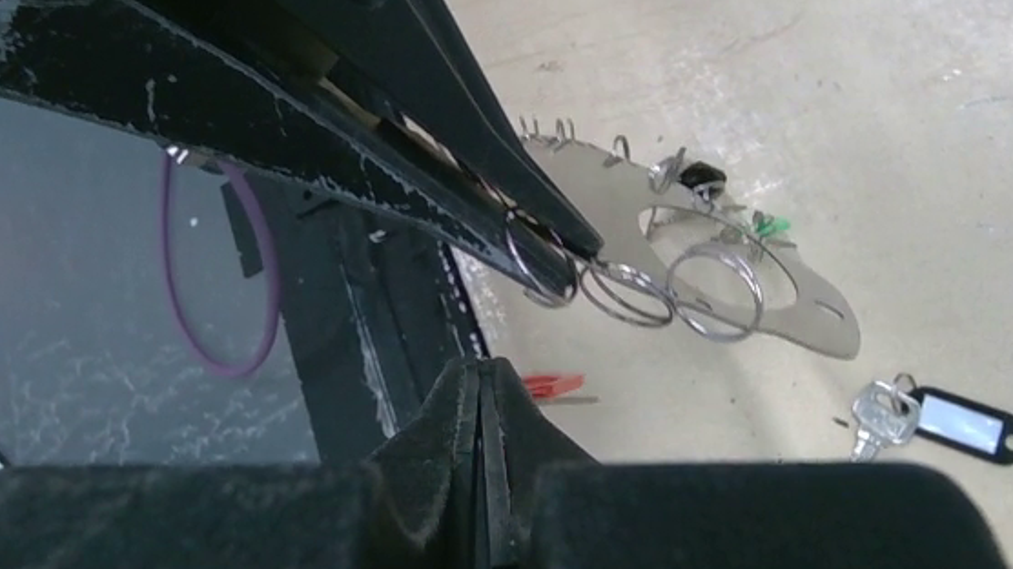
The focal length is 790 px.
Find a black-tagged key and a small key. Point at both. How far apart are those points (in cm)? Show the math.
Black-tagged key: at (962, 424), depth: about 33.0 cm
Small key: at (888, 413), depth: about 34.3 cm
Offset in the image plane: about 2.5 cm
Depth offset = 34.3 - 33.0 = 1.3 cm
Distance = sqrt(offset in the image plane^2 + depth offset^2) = sqrt(2.5^2 + 1.3^2) = 2.8 cm
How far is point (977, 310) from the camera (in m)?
0.34
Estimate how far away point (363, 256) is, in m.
0.46
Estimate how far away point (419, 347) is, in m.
0.43
